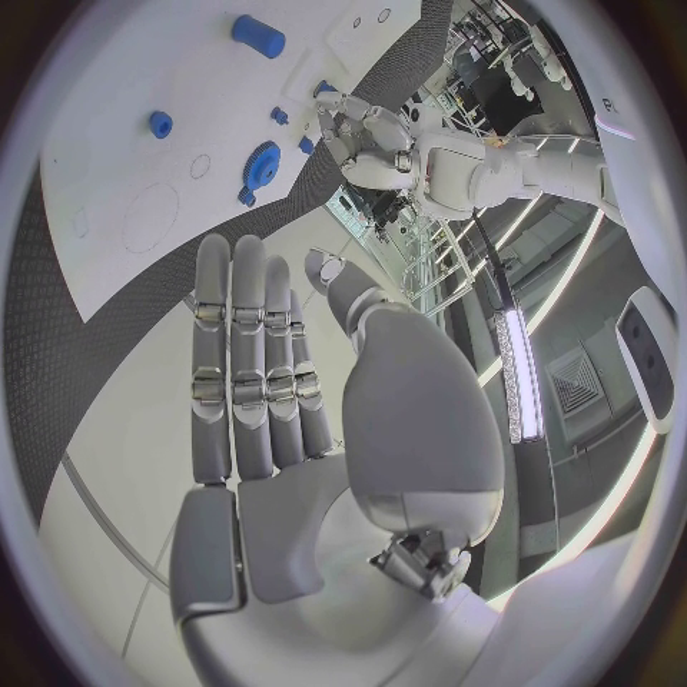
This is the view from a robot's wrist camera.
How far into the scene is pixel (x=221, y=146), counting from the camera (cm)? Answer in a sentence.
Pixel (x=221, y=146) lies at roughly 13.9 cm from the camera.

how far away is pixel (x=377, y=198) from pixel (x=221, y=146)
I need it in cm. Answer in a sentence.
Pixel (x=221, y=146) and pixel (x=377, y=198) are 199.8 cm apart.

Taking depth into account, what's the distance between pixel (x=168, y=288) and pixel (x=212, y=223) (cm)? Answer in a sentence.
Taking depth into account, pixel (x=168, y=288) and pixel (x=212, y=223) are 10.3 cm apart.

